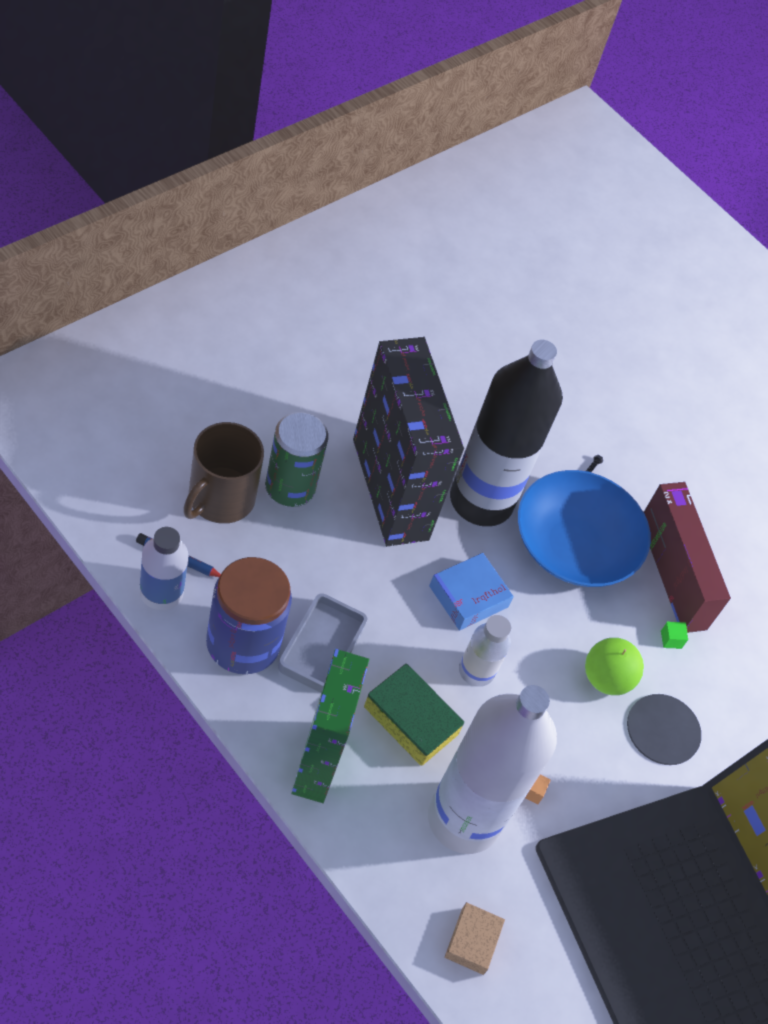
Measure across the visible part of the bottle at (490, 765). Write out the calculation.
True span: about 8.4 cm
Opposite edges: (458, 748), (530, 787)
Span in the image = sqrt((530 - 458)^2 + (787 - 748)^2) = 82 px
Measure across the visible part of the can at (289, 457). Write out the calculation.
True span: about 6.3 cm
Opposite edges: (271, 453), (321, 465)
Span in the image = sqrt((321 - 271)^2 + (465 - 453)^2) = 51 px
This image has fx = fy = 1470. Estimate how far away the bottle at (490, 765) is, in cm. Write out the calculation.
Depth = focal length * true span / span in the image = 1470 * 8.4 / 82 = 150.6 cm
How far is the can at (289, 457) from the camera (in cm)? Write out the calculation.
Depth = focal length * true span / span in the image = 1470 * 6.3 / 51 = 181.6 cm
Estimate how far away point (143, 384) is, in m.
1.95
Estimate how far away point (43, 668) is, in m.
2.53
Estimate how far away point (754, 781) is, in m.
1.70
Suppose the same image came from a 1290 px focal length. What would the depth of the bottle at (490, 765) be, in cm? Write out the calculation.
Depth = focal length * true span / span in the image = 1290 * 8.4 / 82 = 132.1 cm
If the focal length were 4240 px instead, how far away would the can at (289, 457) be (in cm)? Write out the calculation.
Depth = focal length * true span / span in the image = 4240 * 6.3 / 51 = 523.8 cm
